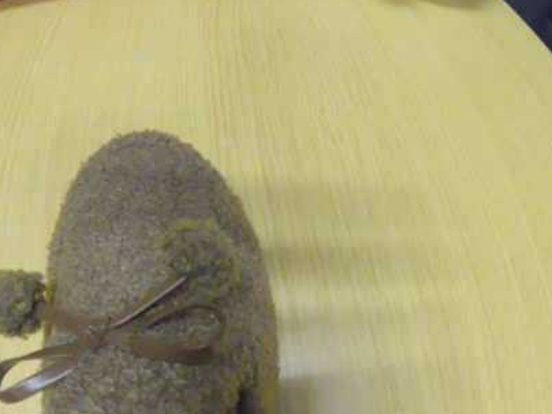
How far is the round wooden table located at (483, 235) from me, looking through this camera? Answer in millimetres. 225
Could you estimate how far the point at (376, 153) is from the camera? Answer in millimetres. 245
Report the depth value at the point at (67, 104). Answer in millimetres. 244
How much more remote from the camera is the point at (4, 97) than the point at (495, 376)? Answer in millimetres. 63
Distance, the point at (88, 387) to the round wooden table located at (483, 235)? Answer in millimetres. 211
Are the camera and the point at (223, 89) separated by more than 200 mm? yes
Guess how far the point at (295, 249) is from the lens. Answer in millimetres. 207
